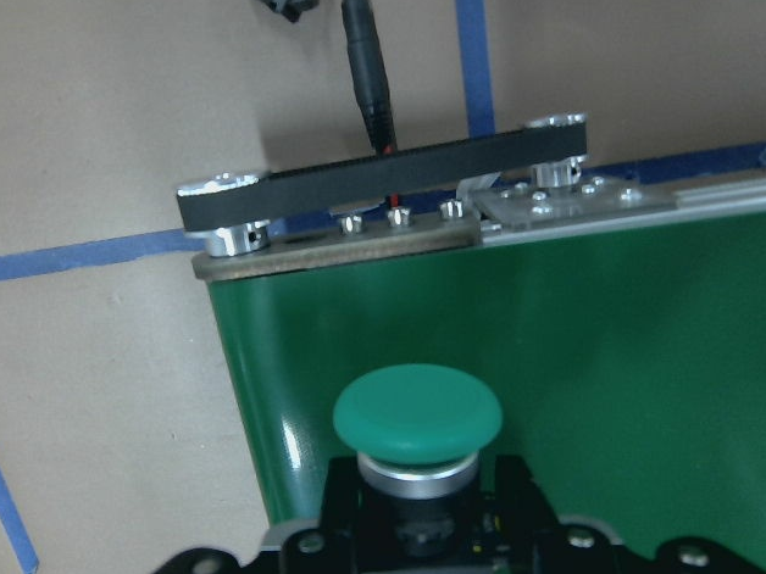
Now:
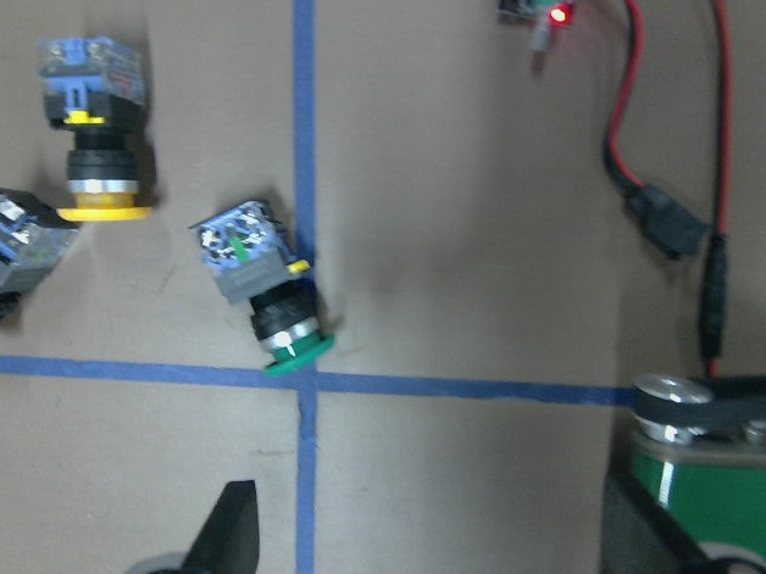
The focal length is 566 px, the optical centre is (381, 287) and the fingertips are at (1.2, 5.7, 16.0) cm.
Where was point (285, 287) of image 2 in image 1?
out of view
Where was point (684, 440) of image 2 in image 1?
[248, 246]
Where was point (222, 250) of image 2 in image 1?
out of view
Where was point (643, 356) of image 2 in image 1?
[300, 159]
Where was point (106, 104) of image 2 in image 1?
out of view
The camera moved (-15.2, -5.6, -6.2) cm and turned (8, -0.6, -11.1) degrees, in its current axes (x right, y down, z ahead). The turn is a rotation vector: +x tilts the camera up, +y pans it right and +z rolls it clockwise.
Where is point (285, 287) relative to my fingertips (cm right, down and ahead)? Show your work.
Match in image 1: out of view, so can't triangulate
Depth by eye: about 25.8 cm
Right of the camera = (x - centre x) * depth / focal length = (285 - 381) * 25.8 / 566 = -4.4 cm
Down from the camera = (y - centre y) * depth / focal length = (287 - 287) * 25.8 / 566 = 0.0 cm
Offset = (right, down, depth) - fingertips = (-4.4, 0.0, 25.8) - (1.2, 5.7, 16.0) = (-5.6, -5.7, 9.8) cm
Would the fingertips close on that exact spot? no
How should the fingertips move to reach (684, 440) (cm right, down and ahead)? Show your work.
Match in image 1: (248, 246)
Lens distortion: small
With the camera's turn undone = (248, 246) rotated by (-8, 0.6, 11.1) degrees = (257, 301)
Shift in x = 257 - 684 = -427 px
Pixels from centre = 257 - 381 = -124 px
Depth = (focal length * move right - pixels from centre * move ahead) / shift = (566 * (-15.2) - (-124) * (-6.2)) / (-427) = (-8603.2 - 768.8) / (-427) = -9372 / (-427) = 21.9 cm
Right of the camera = (x - centre x) * depth / focal length = (684 - 381) * 21.9 / 566 = 11.7 cm
Down from the camera = (y - centre y) * depth / focal length = (440 - 287) * 21.9 / 566 = 5.9 cm
Offset = (right, down, depth) - fingertips = (11.7, 5.9, 21.9) - (1.2, 5.7, 16.0) = (10.5, 0.2, 5.9) cm
Would the fingertips close on that exact spot? no
